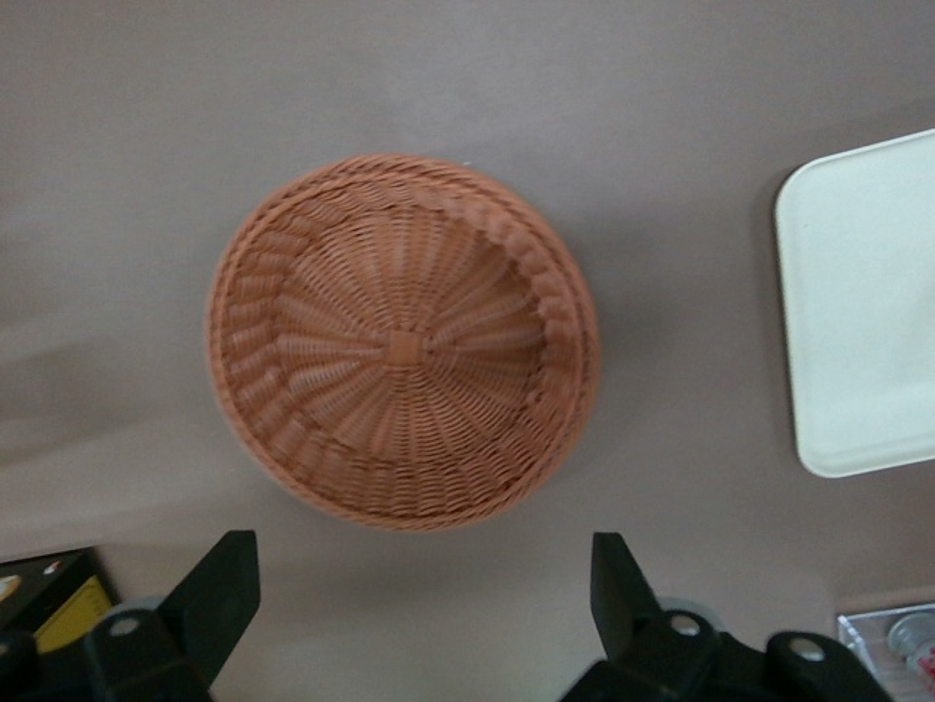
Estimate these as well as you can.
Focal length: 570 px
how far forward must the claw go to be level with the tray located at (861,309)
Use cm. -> 29.0 centimeters in the pointing direction.
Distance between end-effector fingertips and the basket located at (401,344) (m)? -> Around 0.306 meters, I'd say.
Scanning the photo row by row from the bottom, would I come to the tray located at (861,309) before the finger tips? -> No.
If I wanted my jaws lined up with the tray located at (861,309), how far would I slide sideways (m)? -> Roughly 0.321 meters right.
